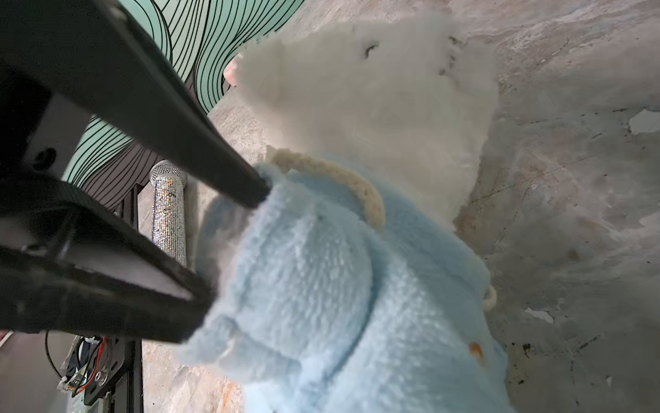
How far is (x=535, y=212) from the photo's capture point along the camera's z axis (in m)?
0.184

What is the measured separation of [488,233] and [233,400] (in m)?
0.208

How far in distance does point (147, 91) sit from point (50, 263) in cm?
3.8

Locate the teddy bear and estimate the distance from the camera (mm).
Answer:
(371, 87), 126 mm

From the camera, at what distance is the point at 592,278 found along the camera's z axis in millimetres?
155

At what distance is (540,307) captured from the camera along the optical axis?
0.159 m

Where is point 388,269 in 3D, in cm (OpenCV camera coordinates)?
(1.3, 1.3, 7.1)

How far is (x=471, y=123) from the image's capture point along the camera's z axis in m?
0.133

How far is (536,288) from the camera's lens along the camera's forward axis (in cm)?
16.4

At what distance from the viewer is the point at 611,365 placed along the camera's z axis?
136mm

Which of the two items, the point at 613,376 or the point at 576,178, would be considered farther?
the point at 576,178

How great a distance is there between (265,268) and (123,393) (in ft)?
1.171

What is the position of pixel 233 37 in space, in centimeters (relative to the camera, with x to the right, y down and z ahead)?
(-18.6, -30.1, 60.0)

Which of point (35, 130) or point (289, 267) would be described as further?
point (35, 130)

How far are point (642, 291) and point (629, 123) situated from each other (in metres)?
0.089

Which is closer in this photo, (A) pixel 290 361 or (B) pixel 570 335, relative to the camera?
(A) pixel 290 361

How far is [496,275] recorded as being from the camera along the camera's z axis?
177 millimetres

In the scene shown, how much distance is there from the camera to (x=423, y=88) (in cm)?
12.6
